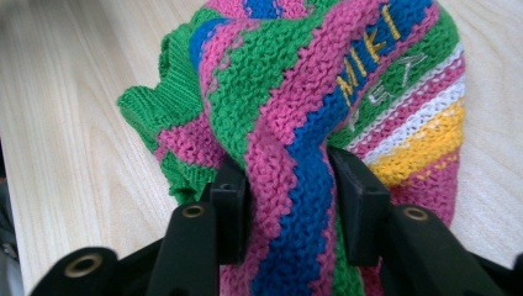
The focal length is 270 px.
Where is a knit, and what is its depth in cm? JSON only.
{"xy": [296, 77], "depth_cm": 7.6}
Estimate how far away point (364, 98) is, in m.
0.087
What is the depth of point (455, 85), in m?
0.085
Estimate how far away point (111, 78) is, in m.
0.175
